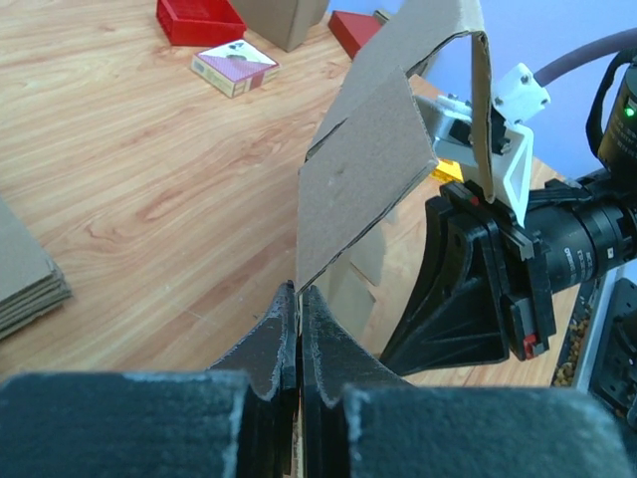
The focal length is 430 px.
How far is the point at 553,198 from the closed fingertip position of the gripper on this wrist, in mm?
172

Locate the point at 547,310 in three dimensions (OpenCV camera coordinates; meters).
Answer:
(0.124, 0.039, 0.236)

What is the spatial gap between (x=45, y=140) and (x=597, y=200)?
1.378ft

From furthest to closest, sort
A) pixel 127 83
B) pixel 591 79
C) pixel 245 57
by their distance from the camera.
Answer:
pixel 591 79 > pixel 245 57 > pixel 127 83

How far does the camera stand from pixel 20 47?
0.43 meters

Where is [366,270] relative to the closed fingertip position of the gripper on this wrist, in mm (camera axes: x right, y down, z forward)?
(51, 10, 253)

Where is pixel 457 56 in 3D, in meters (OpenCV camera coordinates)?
(0.230, -0.304, 0.723)

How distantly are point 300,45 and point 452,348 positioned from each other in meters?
0.53

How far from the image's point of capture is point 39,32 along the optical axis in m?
0.46

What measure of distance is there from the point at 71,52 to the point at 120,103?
3.75 inches

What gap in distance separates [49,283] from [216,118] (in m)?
0.27

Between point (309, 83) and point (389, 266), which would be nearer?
point (389, 266)

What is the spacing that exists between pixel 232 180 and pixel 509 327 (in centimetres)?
28.0

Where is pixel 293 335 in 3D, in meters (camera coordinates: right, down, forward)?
(-0.006, 0.022, 0.098)

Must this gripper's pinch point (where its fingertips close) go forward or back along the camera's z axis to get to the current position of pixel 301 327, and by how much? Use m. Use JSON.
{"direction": "back", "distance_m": 0.044}

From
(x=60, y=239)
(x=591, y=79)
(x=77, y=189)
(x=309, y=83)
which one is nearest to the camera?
(x=60, y=239)

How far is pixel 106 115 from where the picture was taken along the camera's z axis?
0.42 metres

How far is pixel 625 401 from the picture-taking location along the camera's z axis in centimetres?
40.6

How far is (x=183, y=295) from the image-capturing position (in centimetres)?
32.5

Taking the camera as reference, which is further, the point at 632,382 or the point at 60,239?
the point at 632,382

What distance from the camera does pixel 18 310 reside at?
247 millimetres

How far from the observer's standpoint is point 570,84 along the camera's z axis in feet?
2.14

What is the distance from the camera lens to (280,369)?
0.08m

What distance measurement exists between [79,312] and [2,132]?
19.1 cm

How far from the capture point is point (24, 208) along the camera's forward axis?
0.32 m

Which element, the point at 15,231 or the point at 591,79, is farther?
the point at 591,79

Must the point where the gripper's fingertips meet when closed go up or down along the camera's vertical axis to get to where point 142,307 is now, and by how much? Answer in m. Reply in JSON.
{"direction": "down", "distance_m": 0.031}
